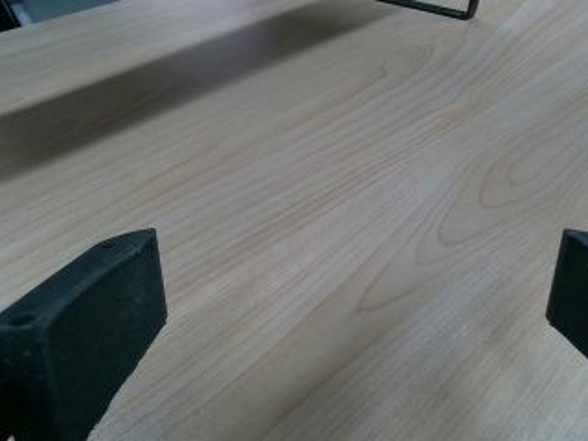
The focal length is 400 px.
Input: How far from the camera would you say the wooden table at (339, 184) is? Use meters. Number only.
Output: 0.30
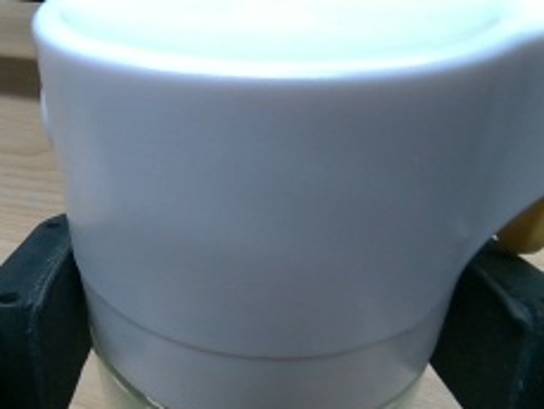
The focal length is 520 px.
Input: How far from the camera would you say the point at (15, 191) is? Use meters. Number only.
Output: 0.35
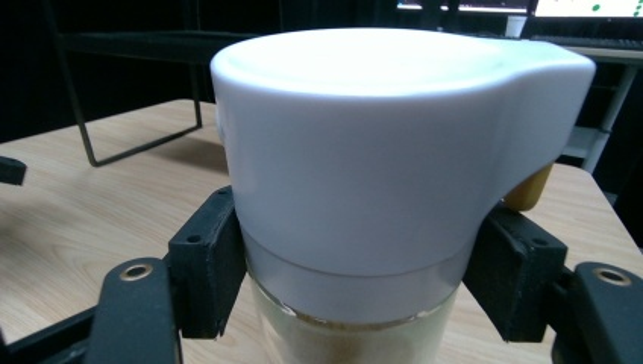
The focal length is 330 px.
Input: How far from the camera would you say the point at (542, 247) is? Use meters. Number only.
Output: 0.07
